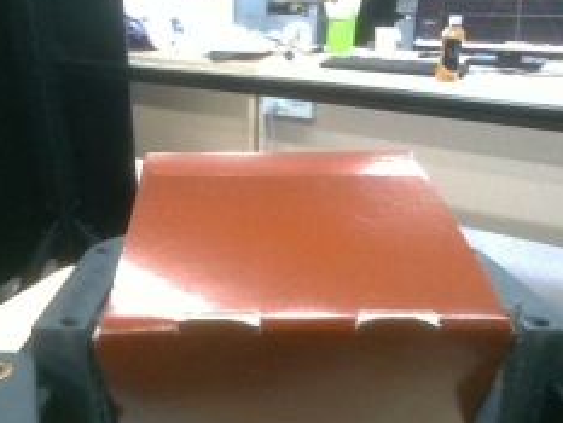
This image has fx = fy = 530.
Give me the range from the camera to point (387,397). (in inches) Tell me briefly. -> 3.0 inches, roughly.
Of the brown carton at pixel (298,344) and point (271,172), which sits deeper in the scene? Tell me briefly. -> Probably point (271,172).
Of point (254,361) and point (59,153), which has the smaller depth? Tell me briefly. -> Point (254,361), I think.
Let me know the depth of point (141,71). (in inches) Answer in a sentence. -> I'd estimate 52.1 inches.
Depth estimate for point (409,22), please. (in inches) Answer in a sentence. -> It's about 74.9 inches away.
